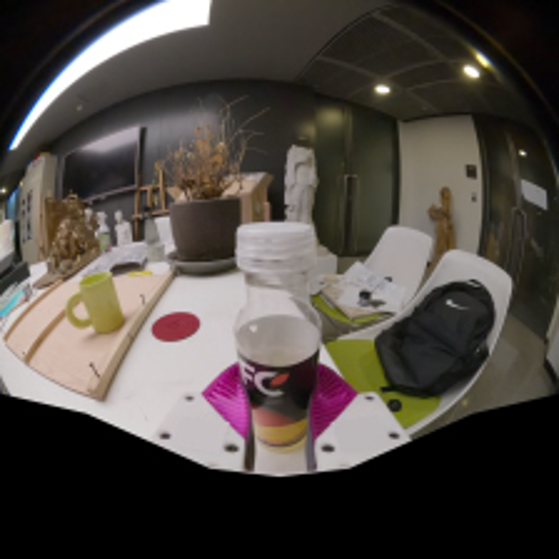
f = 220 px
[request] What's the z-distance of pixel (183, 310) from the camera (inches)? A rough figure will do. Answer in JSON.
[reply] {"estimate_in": 16}
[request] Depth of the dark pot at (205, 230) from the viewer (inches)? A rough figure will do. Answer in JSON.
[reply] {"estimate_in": 22}
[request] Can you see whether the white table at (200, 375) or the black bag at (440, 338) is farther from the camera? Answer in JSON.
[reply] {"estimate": "black bag"}
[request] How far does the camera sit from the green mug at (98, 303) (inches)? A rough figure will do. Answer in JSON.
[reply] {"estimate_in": 11}
